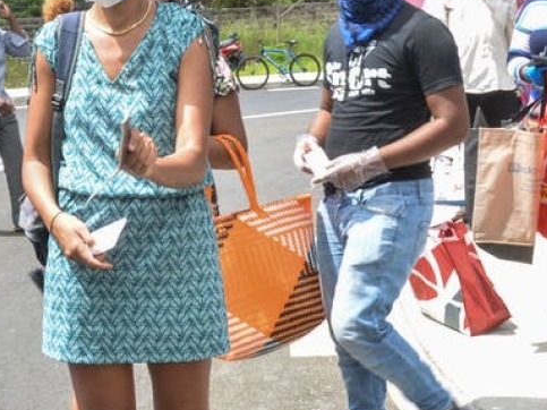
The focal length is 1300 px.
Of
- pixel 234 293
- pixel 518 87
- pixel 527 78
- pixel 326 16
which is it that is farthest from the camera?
pixel 326 16

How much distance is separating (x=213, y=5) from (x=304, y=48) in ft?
59.4

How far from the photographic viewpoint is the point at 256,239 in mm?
4362

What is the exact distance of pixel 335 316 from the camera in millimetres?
4482

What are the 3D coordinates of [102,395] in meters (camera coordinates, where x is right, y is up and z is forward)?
(-0.47, -0.53, 3.56)

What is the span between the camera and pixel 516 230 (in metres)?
5.50

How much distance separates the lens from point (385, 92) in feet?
14.7

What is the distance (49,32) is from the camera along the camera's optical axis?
372 cm

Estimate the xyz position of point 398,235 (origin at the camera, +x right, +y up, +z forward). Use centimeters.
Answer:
(43, -10, 448)

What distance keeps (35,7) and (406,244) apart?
5877 cm

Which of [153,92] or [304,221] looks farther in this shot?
[304,221]

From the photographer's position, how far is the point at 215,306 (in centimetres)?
363

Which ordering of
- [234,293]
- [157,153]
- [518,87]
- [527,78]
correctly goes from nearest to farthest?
[157,153] → [234,293] → [527,78] → [518,87]

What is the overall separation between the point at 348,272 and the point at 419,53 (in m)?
0.79

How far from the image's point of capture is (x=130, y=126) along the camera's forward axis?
3.21m

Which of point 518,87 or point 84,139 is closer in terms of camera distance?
point 84,139

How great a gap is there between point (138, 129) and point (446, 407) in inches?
69.2

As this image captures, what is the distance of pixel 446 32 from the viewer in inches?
174

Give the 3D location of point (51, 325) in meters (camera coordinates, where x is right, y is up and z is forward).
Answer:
(-0.62, -0.34, 3.60)

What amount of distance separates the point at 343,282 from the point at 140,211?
1.19 meters

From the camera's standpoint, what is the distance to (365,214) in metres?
4.49

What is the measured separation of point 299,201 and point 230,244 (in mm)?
326
